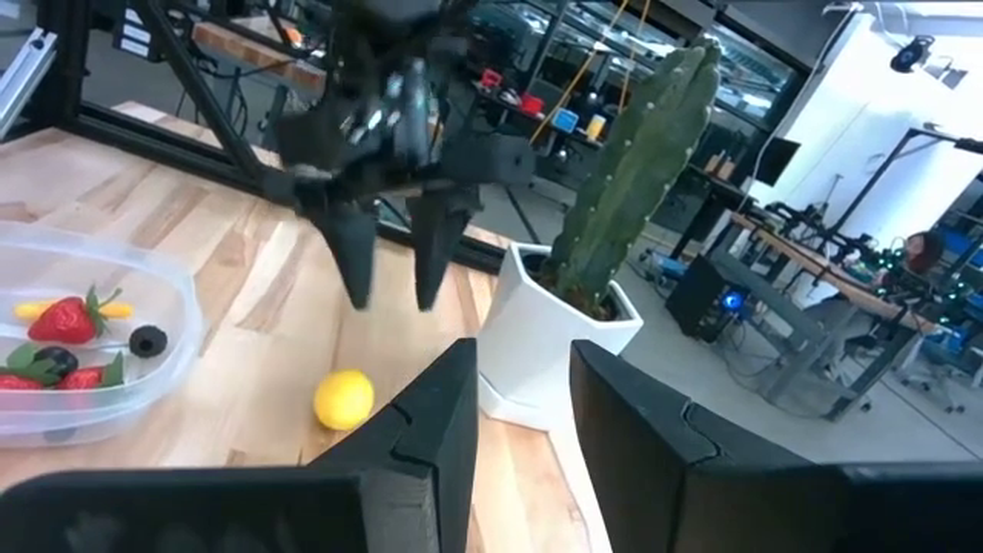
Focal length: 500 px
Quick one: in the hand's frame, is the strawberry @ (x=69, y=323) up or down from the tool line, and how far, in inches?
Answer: 3.4 inches down
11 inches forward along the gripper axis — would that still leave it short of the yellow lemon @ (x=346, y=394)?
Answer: no
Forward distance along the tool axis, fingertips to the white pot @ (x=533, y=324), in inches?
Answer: 11.8 inches
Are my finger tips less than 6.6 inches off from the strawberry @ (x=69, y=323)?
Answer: no
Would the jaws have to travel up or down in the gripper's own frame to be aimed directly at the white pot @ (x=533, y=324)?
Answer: down
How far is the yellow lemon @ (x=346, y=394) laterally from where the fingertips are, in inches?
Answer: 4.5 inches to the left
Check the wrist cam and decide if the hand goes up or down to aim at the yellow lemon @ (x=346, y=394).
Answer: down
